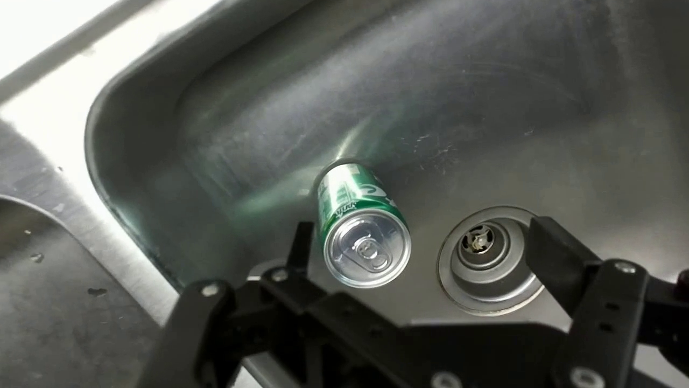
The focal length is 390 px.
**How far from the camera would you say the spot at pixel x=604, y=87 is? Use centimetres.**
32.3

**How far from the camera would you say the spot at pixel x=258, y=252 is? Use centimetres.**
33.4

**How far from the camera would you say the spot at pixel x=237, y=106 is? Use centimetres.**
30.4

**How far from the camera would you say the spot at pixel x=620, y=61 is? Use centimetres.**
31.3

**How far from the camera would you say the spot at pixel x=203, y=29 is? Use centimetres.**
18.5

**How far from the camera would you say the spot at pixel x=241, y=26 is? Use centimetres.**
22.3

